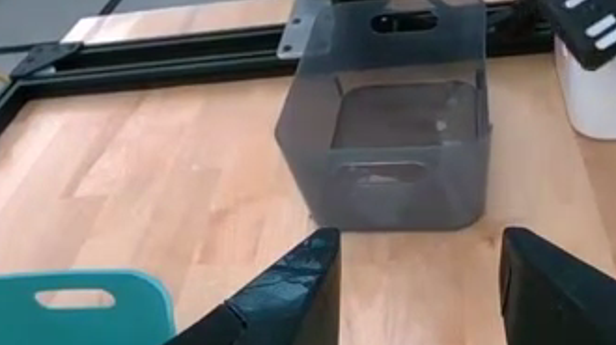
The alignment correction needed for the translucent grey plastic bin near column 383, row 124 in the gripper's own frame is 0.3 inches to the right and 3.6 inches down.
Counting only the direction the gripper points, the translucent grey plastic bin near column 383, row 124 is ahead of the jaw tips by 15.6 inches.
